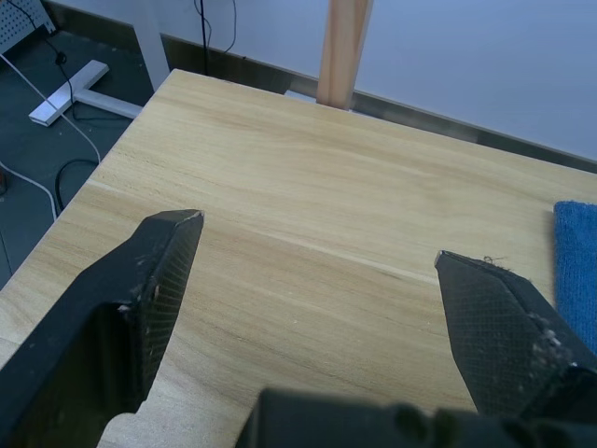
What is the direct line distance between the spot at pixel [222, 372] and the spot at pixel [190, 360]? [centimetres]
The distance is about 1.6 centimetres.
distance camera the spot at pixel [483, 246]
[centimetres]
The depth is 18.4 centimetres.
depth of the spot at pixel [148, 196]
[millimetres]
Looks like 223 millimetres.
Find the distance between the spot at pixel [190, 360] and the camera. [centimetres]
Estimated at 16.5 centimetres.
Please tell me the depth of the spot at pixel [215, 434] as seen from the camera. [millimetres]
Looks like 146 millimetres.
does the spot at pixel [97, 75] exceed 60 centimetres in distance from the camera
Yes.
